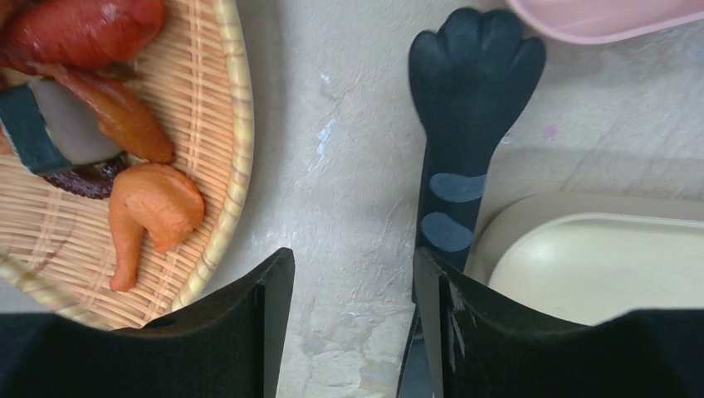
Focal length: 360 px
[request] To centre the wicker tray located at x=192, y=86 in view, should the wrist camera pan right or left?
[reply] Left
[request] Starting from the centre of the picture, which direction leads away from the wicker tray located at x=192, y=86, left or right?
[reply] Right
